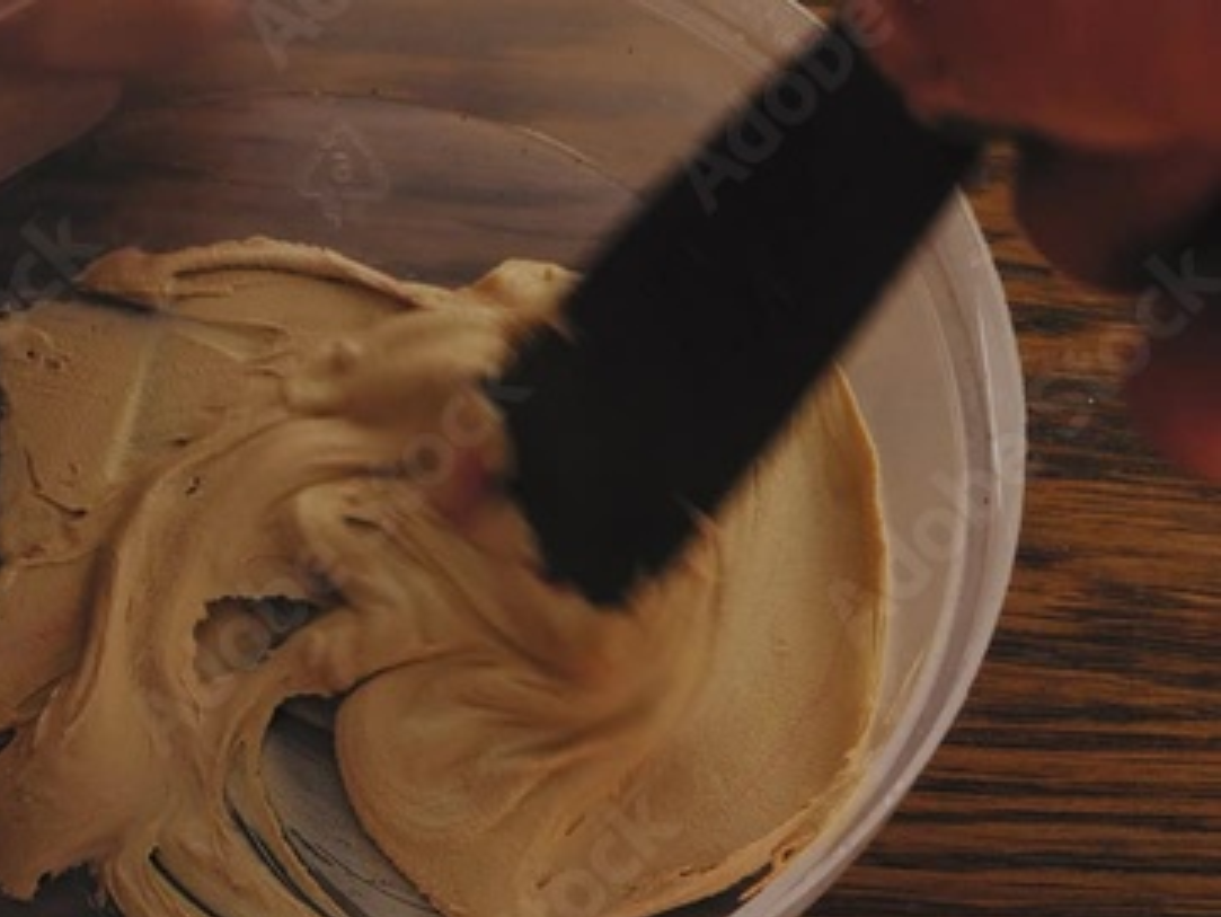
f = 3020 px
Question: Estimate the distance from the camera to the spatula at (718, 316). Roughly is fine. Tell me briefly.
Answer: About 28 centimeters from the camera.

Question: The spatula at (718, 316) — how wide is it in reality? Roughly is fine. Tell me briefly.
Answer: Something like 2 centimeters.

